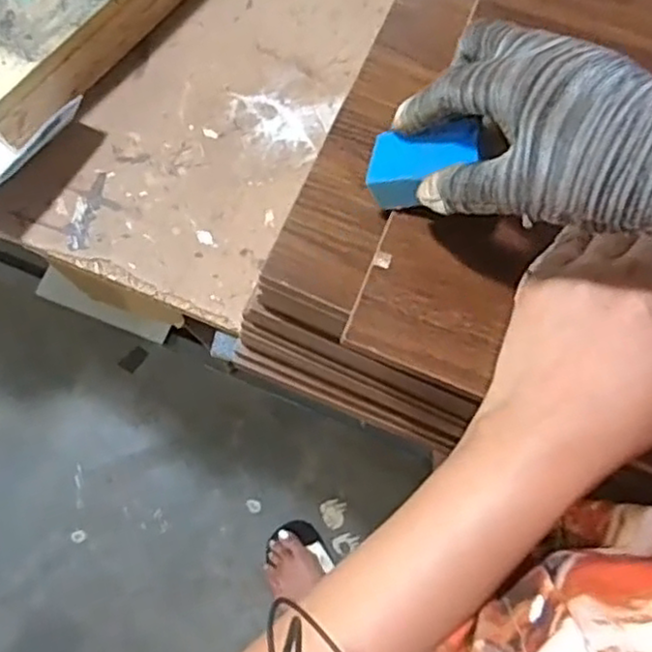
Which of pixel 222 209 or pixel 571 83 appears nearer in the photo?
pixel 571 83

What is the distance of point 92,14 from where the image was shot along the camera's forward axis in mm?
553

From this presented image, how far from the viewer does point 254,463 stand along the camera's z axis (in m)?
1.40

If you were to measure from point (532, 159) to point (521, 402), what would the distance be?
0.11 metres

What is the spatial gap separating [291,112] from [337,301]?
12.15 inches

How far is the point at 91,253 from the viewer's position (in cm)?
56.6

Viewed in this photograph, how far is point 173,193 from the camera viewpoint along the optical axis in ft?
1.95

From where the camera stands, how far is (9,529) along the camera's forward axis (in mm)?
1345

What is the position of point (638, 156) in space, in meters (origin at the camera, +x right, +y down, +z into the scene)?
(0.119, -0.066, 0.272)

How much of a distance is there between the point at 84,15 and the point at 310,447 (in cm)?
102.7

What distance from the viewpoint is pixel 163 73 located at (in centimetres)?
63.1

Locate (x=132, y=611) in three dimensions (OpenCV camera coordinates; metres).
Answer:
(-0.384, 0.555, 1.352)

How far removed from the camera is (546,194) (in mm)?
294

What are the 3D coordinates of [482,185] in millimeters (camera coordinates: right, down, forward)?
(69, -64, 313)

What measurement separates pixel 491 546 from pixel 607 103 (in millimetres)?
187

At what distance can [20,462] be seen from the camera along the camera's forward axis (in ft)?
4.49

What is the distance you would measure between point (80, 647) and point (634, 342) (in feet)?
4.38

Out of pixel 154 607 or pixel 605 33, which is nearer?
pixel 605 33

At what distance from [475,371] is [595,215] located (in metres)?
0.11

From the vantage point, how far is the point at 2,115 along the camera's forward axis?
0.53 metres

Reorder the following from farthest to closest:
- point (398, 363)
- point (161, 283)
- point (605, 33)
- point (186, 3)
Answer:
point (186, 3) > point (161, 283) > point (605, 33) > point (398, 363)

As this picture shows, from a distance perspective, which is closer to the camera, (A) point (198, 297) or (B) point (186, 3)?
(A) point (198, 297)

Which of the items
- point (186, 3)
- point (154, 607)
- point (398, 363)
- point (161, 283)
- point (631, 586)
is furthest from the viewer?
point (154, 607)
